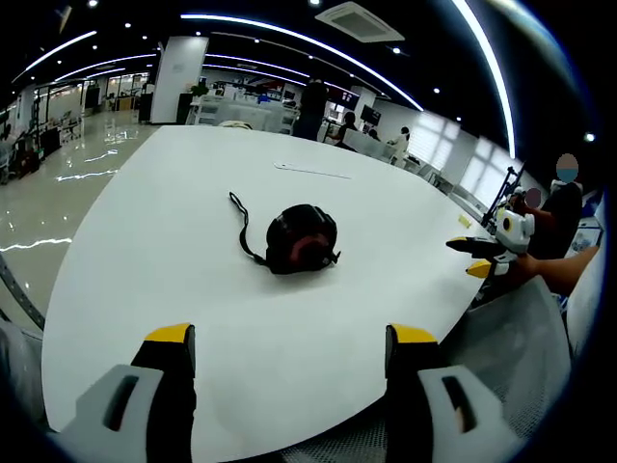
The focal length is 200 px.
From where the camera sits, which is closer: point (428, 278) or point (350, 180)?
point (428, 278)

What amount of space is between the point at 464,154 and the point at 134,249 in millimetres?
6392

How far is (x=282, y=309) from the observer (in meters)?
0.22

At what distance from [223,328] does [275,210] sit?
24.7 centimetres

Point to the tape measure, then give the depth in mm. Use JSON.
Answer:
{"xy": [301, 238], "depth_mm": 226}

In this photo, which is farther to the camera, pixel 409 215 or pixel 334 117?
pixel 334 117

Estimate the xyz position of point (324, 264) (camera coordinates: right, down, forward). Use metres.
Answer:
(0.034, 0.042, 0.283)

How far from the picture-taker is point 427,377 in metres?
0.05

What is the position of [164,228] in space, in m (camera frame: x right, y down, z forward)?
(-0.201, -0.010, 0.254)

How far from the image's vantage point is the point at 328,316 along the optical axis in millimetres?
225

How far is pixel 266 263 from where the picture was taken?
26.1 centimetres

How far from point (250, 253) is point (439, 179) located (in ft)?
19.47

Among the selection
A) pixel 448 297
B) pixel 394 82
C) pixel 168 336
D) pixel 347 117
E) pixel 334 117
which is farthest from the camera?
pixel 394 82

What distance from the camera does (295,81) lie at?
16.568 ft

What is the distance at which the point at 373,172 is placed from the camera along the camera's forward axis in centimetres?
98.1

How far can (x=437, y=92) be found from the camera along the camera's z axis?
3286 mm

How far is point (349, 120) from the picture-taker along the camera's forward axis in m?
3.02

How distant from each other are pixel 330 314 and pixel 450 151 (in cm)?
632.9
